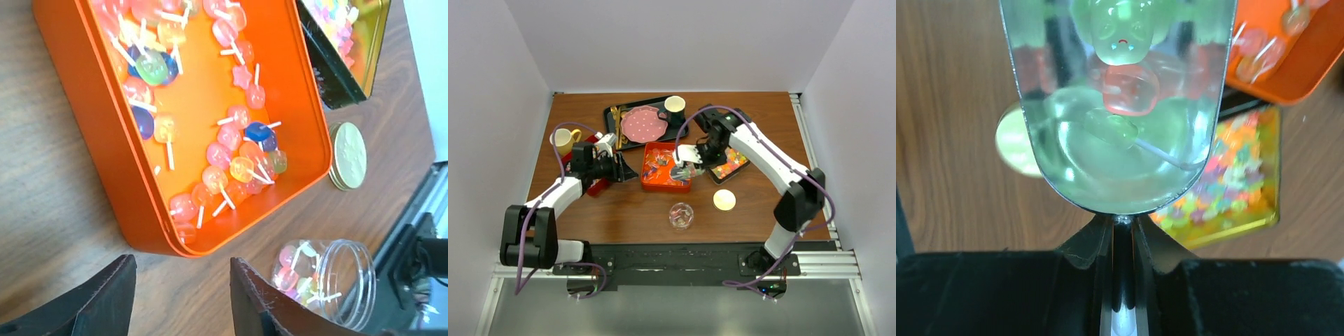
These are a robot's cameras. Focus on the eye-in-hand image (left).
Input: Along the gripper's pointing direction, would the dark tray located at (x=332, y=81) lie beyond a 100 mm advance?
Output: Yep.
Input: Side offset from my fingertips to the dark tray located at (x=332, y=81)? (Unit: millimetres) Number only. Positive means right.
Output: 144
